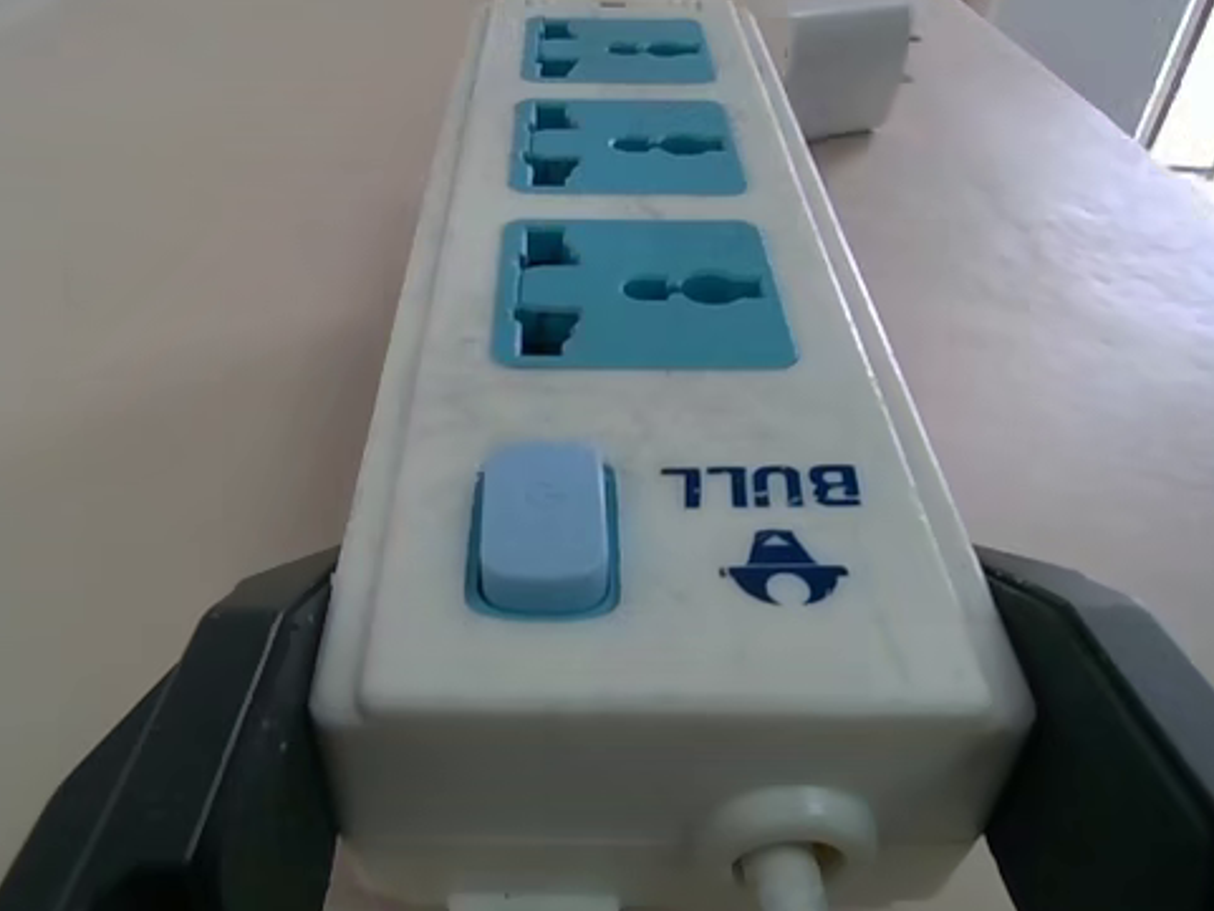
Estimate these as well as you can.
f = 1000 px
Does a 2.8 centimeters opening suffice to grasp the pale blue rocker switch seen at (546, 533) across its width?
Yes.
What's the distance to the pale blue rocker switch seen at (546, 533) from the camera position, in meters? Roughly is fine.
0.08 meters or so.
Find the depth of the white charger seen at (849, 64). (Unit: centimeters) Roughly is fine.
Its depth is about 27 centimeters.
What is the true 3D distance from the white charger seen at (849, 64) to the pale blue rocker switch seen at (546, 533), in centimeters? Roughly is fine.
I'd say 24 centimeters.
